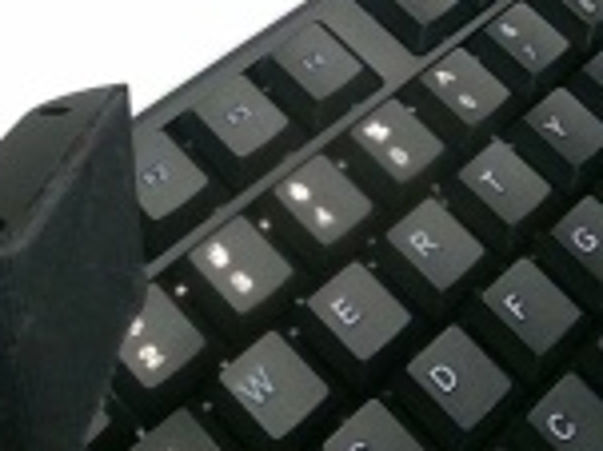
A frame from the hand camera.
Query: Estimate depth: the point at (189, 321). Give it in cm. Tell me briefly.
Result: Its depth is about 14.0 centimetres.
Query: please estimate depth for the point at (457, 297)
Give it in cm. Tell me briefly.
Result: It's 14.9 centimetres away.
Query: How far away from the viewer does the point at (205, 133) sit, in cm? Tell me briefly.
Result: I'd estimate 15.5 centimetres.
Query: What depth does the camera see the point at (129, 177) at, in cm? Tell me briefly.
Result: Approximately 11.1 centimetres.
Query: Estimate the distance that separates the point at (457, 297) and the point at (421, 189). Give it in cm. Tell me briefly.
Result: They're about 2.1 centimetres apart.
